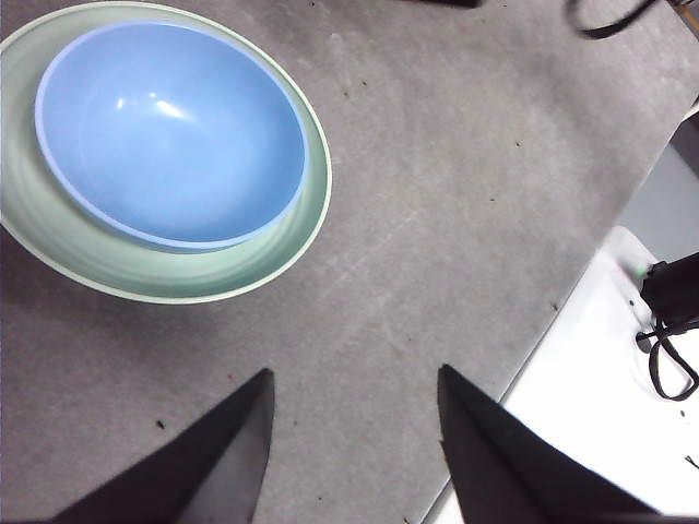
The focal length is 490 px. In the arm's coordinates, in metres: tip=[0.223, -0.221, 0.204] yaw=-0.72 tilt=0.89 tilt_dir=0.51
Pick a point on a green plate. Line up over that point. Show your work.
Green plate: pixel (42, 217)
Spot straight below the gripper: (230, 455)
Error right in the image: about -0.116 m
Error up in the image: about 0.112 m
Image right, in the arm's axes = (cos(yaw), sin(yaw)) = (cos(-0.72), sin(-0.72)) = (0.752, -0.659)
Image up, in the arm's axes = (-sin(yaw), cos(yaw)) = (0.659, 0.752)
Move = error right * image right + error up * image up = -0.116 * (0.752, -0.659) + 0.112 * (0.659, 0.752) = (-0.013, 0.161) m
Goal = tip + move = (0.223, -0.221) + (-0.013, 0.161) = (0.210, -0.060) m
Length of the move = sqrt((-0.013)^2 + 0.161^2) = 0.162 m
Lined up before moving (within 0.02 m)? 0.162 >= 0.02, so no
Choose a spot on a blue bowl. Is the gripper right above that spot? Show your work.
Blue bowl: pixel (168, 131)
Spot straight below the gripper: (230, 455)
Error right in the image: about -0.065 m
Error up in the image: about 0.196 m
Image right, in the arm's axes = (cos(yaw), sin(yaw)) = (cos(-0.72), sin(-0.72)) = (0.752, -0.659)
Image up, in the arm's axes = (-sin(yaw), cos(yaw)) = (0.659, 0.752)
Move = error right * image right + error up * image up = -0.065 * (0.752, -0.659) + 0.196 * (0.659, 0.752) = (0.080, 0.190) m
Goal = tip + move = (0.223, -0.221) + (0.080, 0.190) = (0.303, -0.031) m
Length of the move = sqrt(0.080^2 + 0.190^2) = 0.206 m
Lined up (within 0.02 m)? 0.206 >= 0.02, so no
